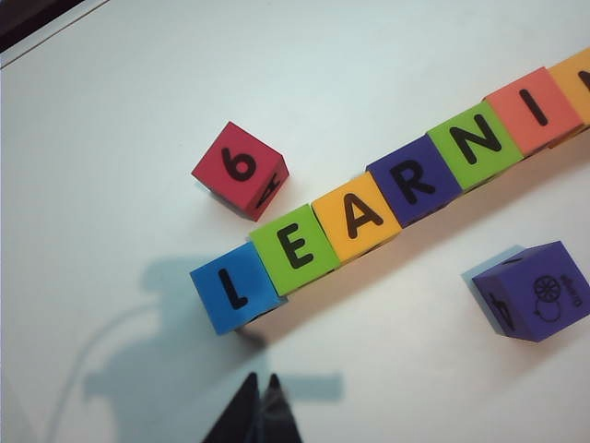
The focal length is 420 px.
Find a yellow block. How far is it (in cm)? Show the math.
Position in the image: (357, 221)
Edges: (339, 186), (372, 247)
Size in the image = √((372 - 339)² + (247 - 186)²) = 69 px
Real size ≈ 5.0 cm
Distance from the camera = focal length · real size / size in the image = 420 · 5.0 / 69 = 30.4 cm
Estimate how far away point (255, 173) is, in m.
0.311
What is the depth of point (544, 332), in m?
0.276
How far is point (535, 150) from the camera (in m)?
0.305
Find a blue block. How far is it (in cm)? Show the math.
Position in the image: (234, 286)
Edges: (204, 305), (267, 272)
Size in the image = √((267 - 204)² + (305 - 272)²) = 71 px
Real size ≈ 5.0 cm
Distance from the camera = focal length · real size / size in the image = 420 · 5.0 / 71 = 29.6 cm
